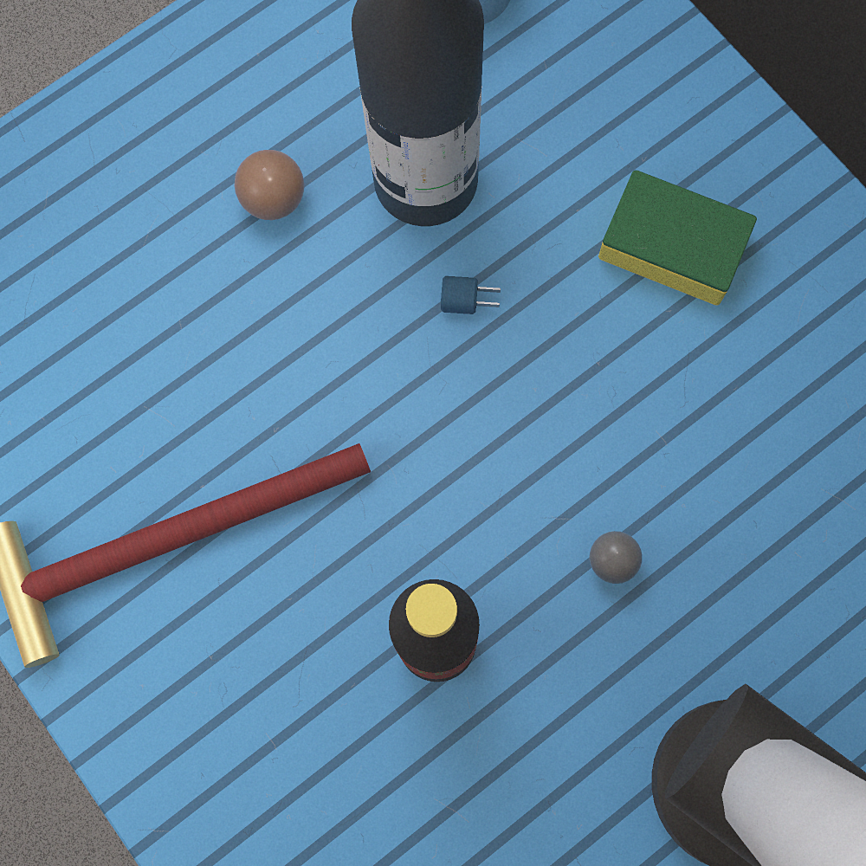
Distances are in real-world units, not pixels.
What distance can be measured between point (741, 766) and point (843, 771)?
124 mm

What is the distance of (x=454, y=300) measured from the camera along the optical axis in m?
1.005

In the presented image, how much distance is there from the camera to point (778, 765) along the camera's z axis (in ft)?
2.277

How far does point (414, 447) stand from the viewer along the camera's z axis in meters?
1.000

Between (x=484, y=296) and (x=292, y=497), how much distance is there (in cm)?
22.9

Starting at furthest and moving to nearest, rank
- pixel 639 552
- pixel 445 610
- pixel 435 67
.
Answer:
pixel 639 552
pixel 435 67
pixel 445 610

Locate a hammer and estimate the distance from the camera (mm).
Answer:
(148, 546), 960 mm

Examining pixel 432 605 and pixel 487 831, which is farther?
pixel 487 831

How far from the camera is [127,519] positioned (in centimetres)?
99.0

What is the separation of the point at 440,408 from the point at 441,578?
13.6 centimetres

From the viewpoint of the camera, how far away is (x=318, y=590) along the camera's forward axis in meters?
0.974

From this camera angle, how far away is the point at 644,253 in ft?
3.272

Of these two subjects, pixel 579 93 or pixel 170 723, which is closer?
pixel 170 723

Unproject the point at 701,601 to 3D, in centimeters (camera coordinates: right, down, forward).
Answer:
(20.7, 13.0, 96.6)

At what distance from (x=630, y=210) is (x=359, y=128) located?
24.3 centimetres

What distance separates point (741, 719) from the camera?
0.795 metres

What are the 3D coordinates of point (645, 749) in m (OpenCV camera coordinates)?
(0.159, 0.237, 0.940)

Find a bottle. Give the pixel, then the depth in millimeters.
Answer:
(435, 630), 735 millimeters

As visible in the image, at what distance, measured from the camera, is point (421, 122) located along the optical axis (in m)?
0.874
